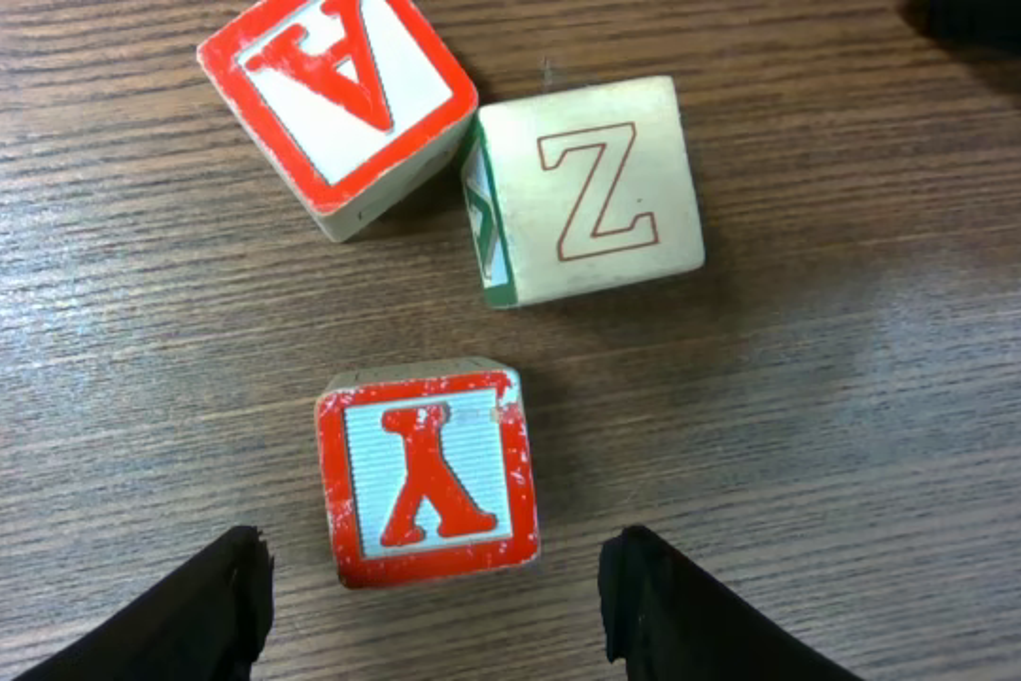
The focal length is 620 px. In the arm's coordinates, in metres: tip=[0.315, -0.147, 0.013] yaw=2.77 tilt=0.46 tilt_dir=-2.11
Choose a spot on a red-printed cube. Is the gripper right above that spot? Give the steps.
Red-printed cube: at (335, 72)
Spot straight below the gripper: (441, 559)
Error right in the image ≈ -0.017 m
Error up in the image ≈ 0.072 m
Image right, in the arm's axes = (cos(yaw), sin(yaw)) = (cos(2.77), sin(2.77)) = (-0.932, 0.363)
Image up, in the arm's axes = (-sin(yaw), cos(yaw)) = (-0.363, -0.932)
Move = error right × image right + error up × image up = -0.017 × (-0.932, 0.363) + 0.072 × (-0.363, -0.932) = (-0.010, -0.073) m
Goal = tip + move = (0.315, -0.147) + (-0.010, -0.073) = (0.305, -0.220) m
Length of the move = √((-0.010)² + (-0.073)²) = 0.074 m
Lined up (within 0.02 m)? 0.074 ≥ 0.02, so no
